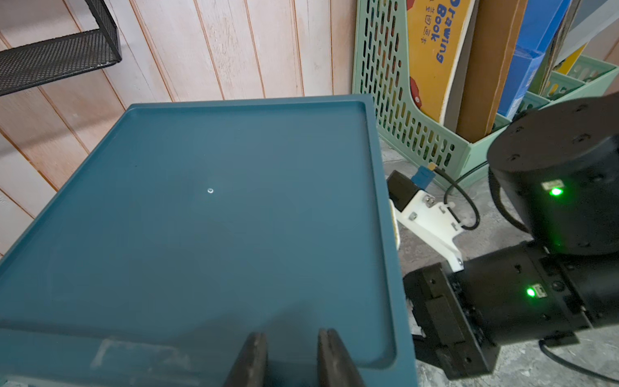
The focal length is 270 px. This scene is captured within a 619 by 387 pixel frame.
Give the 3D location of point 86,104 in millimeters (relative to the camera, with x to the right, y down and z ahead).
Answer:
(-298, -112, 345)

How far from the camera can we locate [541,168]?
0.457 feet

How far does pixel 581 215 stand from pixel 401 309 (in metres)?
0.10

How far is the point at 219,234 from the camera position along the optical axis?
140 mm

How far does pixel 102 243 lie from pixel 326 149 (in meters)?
0.14

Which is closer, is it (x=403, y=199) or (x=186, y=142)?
(x=186, y=142)

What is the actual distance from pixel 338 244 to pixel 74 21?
388 millimetres

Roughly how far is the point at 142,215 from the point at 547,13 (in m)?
0.46

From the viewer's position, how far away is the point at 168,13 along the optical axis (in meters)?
0.34

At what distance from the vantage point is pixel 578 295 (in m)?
0.16

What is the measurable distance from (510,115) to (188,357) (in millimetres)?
466

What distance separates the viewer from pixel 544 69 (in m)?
0.43

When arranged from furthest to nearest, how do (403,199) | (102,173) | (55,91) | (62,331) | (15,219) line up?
1. (15,219)
2. (55,91)
3. (403,199)
4. (102,173)
5. (62,331)

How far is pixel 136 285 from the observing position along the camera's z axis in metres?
0.12

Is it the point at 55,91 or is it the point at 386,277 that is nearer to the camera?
the point at 386,277

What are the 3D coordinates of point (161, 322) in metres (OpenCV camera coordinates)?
(-0.062, 0.051, 0.113)

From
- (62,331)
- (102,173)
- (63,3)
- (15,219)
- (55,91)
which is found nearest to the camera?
(62,331)

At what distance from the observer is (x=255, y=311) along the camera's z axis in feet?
0.37

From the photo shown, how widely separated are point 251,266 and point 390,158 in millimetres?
403

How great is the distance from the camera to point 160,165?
0.581 ft

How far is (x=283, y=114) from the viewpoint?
0.664 feet

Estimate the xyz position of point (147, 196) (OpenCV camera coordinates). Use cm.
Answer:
(-9.8, 0.2, 16.0)
